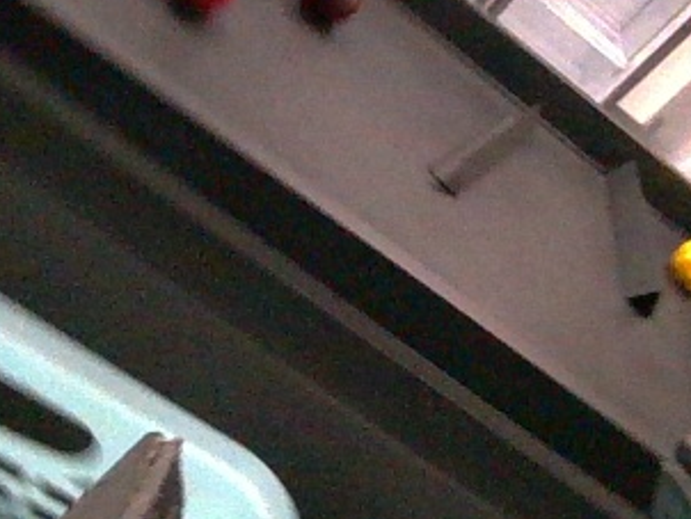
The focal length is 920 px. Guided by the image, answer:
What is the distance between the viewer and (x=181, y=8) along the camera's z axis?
1081 mm

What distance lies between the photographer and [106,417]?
1.236 ft

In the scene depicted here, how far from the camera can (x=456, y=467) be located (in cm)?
75.2

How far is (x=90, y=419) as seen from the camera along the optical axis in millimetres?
378

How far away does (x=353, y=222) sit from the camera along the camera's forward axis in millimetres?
795

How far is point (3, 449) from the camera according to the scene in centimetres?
42.8
